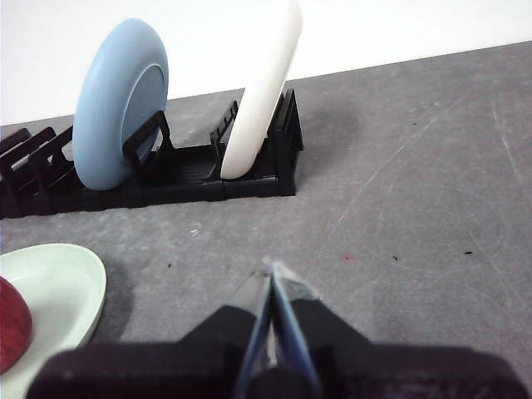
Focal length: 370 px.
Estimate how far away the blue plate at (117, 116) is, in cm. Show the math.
Physical size ~ 18.0 cm
Edge pixels: (84, 184), (153, 29)
Apparent size = sqrt((153 - 84)**2 + (184 - 29)**2) = 170 px
Distance = focal length * physical size / apparent size = 370 * 18.0 / 170 = 39.2 cm
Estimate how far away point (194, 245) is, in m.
0.36
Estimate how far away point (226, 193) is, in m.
0.41
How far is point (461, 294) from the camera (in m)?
0.25
